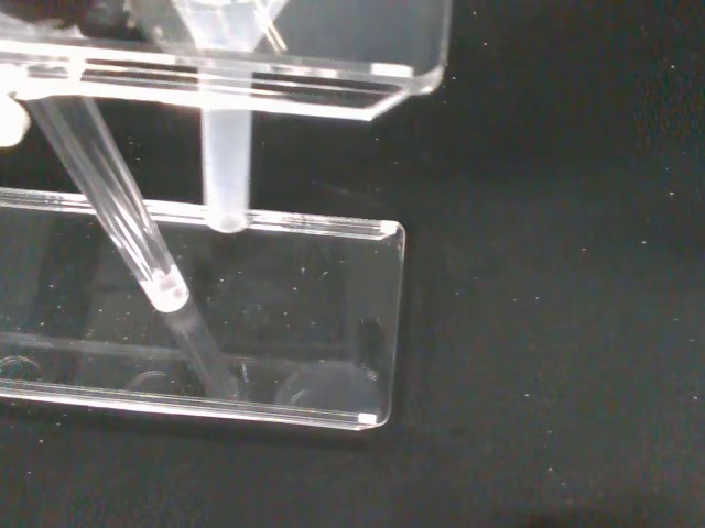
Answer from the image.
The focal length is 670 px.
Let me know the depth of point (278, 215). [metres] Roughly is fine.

Roughly 0.31m from the viewpoint.

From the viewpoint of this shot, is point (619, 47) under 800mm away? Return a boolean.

True

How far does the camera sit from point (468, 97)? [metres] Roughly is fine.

Around 0.35m.

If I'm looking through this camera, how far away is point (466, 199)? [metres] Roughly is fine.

It's about 0.32m away.

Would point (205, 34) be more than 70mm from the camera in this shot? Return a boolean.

True

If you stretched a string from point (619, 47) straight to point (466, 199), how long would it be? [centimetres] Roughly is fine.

It comes to 13cm.

